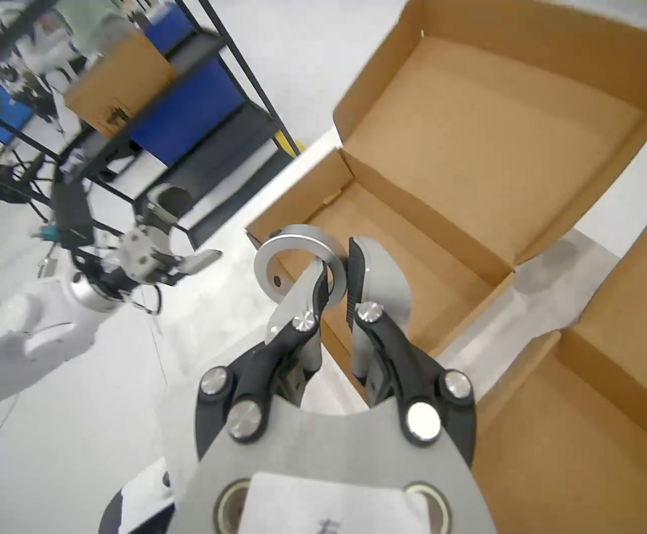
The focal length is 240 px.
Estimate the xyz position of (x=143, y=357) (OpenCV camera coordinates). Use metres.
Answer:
(-1.087, 0.590, 1.339)

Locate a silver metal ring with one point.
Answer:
(297, 262)

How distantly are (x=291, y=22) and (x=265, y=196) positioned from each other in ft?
10.057

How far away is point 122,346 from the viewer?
1409 mm

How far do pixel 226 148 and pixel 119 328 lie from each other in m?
1.366

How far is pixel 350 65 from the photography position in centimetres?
177.3

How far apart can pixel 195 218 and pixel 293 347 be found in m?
1.774

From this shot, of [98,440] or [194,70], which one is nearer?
[194,70]

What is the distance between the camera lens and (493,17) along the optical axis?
0.862ft

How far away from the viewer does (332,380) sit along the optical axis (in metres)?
0.337

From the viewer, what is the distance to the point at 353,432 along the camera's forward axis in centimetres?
5.7

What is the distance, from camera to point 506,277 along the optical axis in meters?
0.250

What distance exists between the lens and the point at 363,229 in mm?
403

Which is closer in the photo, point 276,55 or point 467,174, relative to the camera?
point 467,174

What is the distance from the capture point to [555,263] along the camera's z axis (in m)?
0.299

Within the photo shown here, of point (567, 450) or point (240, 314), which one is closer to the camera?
point (567, 450)

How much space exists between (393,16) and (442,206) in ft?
8.063

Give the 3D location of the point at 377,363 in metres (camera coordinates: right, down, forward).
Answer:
(0.017, 0.037, 0.082)

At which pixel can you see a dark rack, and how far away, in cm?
[201, 127], 129.9 cm
